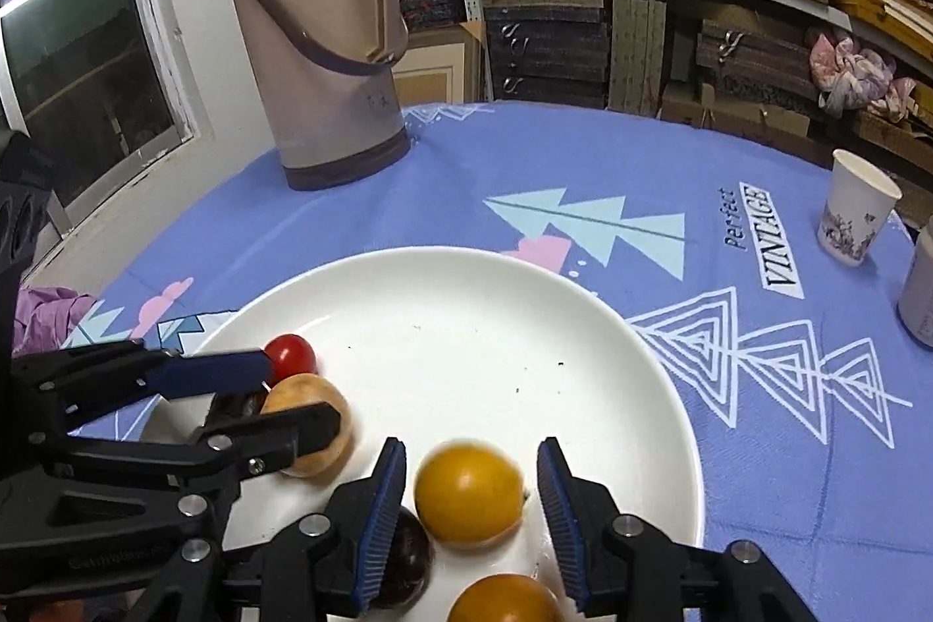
If a robot asked for the item further left, in the camera's view, chose wrongly, which did it take, the tall beige thermos or the orange fruit at [470, 496]? Answer: the orange fruit
Splitting the image down the middle, would the left piece hold less or more of the tall beige thermos than the right piece? Answer: more
Would the tall beige thermos need a longer hook than the dark fruit at [411, 559] to pull it in to the camera? Answer: yes
If the gripper traveled in a straight line from the camera to each object, which trip would be longer, the tall beige thermos or the orange fruit at [470, 496]? Answer: the tall beige thermos
If the robot turns its camera a little to the right, does the blue patterned cloth at [806, 476] move toward the middle of the view? Answer: yes
